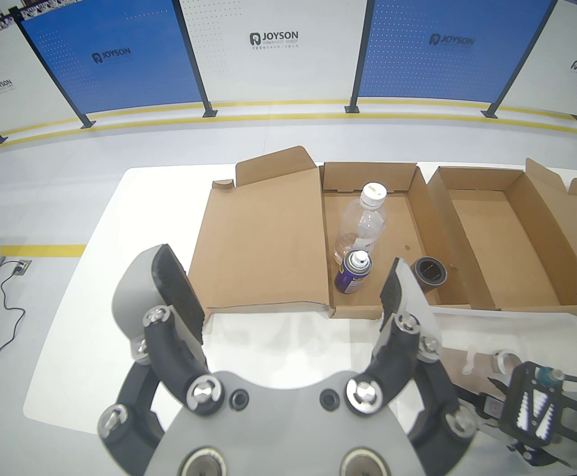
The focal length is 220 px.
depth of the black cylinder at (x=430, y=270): 35.0 cm.
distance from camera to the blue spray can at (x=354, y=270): 31.5 cm.
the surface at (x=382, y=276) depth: 40.9 cm.
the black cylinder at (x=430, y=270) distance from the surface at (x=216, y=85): 254.0 cm.
